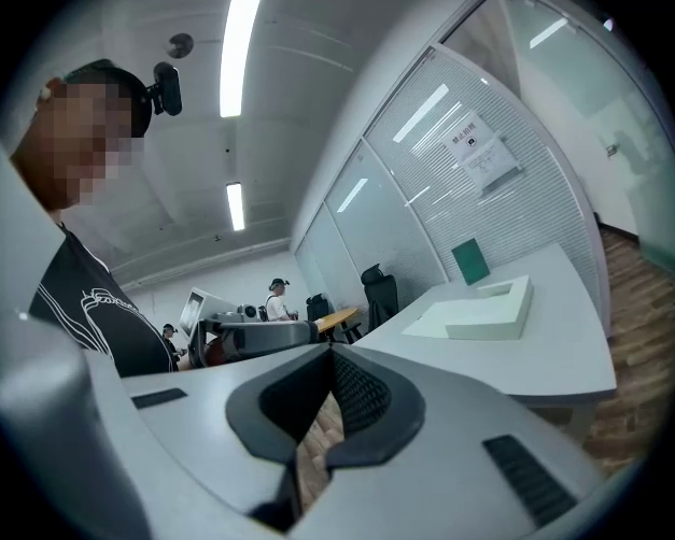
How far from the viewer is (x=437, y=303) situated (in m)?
0.881

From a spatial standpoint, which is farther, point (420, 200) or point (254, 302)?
point (254, 302)

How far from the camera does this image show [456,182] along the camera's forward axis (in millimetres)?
928

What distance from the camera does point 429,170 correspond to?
106.1 cm

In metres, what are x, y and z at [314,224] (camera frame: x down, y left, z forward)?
(-0.837, 0.413, 2.885)

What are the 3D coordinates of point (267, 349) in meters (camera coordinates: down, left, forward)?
(0.079, 0.069, 0.145)

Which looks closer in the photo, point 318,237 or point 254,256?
point 318,237

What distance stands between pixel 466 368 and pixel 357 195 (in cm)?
187.0

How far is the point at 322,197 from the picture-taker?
237.3 centimetres

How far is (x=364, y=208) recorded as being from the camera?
1.785 metres

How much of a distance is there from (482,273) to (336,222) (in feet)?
6.248

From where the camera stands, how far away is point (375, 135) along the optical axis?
4.310 ft

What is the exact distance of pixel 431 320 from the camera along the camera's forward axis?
721 mm

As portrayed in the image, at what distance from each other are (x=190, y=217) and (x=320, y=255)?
10.429 feet

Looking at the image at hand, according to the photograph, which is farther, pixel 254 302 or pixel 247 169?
pixel 254 302

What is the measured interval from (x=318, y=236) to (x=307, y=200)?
0.691 meters

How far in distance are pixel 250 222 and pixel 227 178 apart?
1.388 meters

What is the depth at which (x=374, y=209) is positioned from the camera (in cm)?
167.3

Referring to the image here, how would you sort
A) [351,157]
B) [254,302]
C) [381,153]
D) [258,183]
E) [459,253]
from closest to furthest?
[459,253]
[381,153]
[351,157]
[258,183]
[254,302]

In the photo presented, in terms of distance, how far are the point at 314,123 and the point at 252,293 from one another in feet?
12.458

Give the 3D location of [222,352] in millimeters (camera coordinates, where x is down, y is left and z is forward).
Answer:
(104, 144, 166)

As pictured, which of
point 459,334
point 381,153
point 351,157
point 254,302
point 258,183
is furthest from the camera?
point 254,302

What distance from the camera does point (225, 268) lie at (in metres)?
3.688
